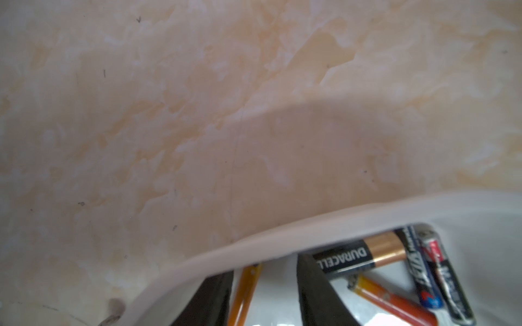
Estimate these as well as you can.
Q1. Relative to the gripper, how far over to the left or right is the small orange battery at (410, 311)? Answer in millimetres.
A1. 75 millimetres right, approximately.

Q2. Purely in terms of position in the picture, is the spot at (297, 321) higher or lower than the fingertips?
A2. The spot at (297, 321) is lower in the picture.

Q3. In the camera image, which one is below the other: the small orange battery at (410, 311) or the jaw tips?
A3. The small orange battery at (410, 311) appears below the jaw tips in the camera image.

